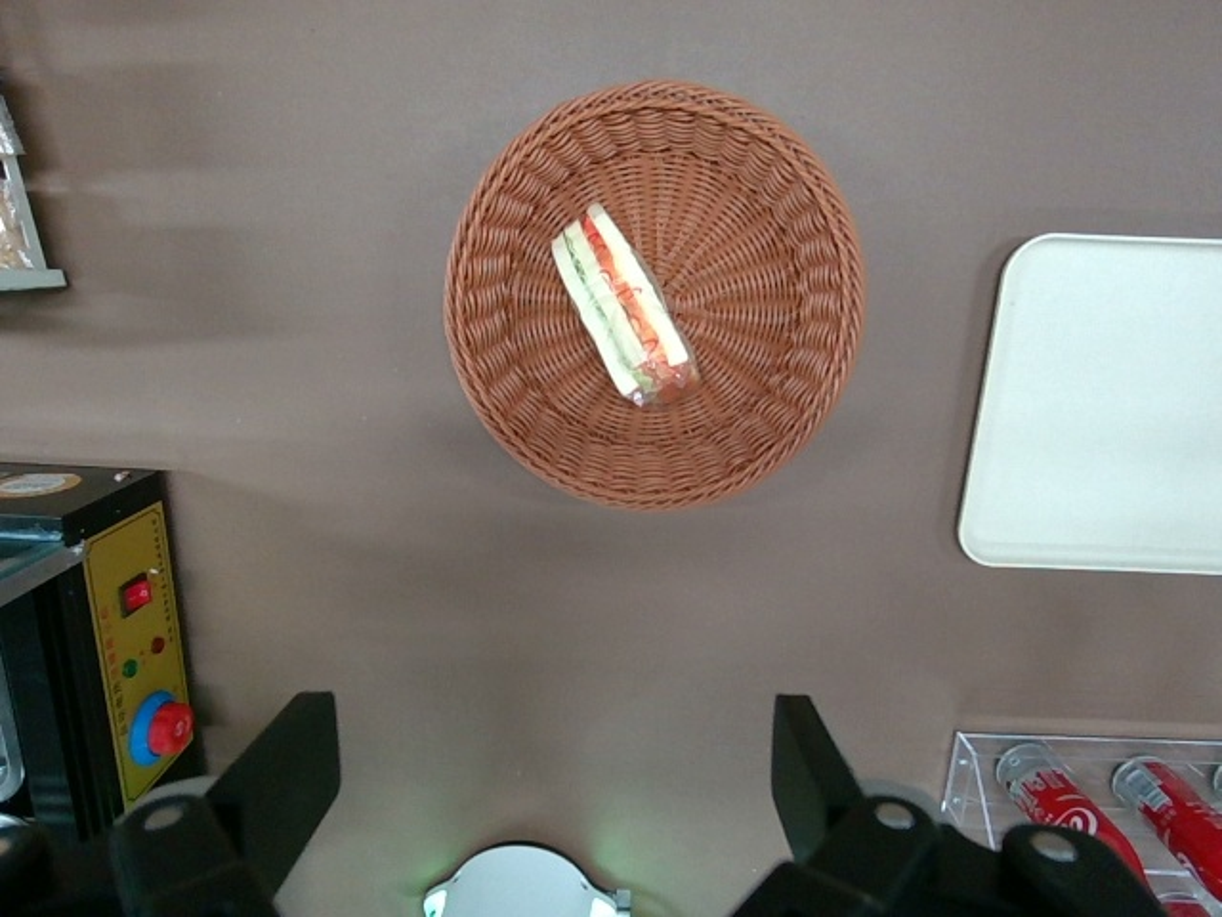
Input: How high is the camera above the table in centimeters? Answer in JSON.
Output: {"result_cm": 58.4}
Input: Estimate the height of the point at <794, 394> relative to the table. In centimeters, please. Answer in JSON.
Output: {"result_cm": 3.5}
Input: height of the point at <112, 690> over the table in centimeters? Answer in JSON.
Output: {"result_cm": 10.5}
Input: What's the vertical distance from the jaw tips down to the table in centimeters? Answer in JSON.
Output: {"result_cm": 44.2}
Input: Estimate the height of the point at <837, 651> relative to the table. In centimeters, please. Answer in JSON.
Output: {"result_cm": 0.0}
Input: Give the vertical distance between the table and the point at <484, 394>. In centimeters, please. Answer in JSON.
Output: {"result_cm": 5.4}
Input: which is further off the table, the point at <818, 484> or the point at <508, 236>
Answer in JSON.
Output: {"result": "point at <508, 236>"}
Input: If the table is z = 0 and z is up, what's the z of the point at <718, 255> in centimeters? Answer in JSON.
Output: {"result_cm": 1.8}
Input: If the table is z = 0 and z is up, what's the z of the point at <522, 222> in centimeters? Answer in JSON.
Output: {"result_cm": 1.8}
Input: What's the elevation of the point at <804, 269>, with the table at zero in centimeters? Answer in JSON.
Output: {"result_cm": 2.3}
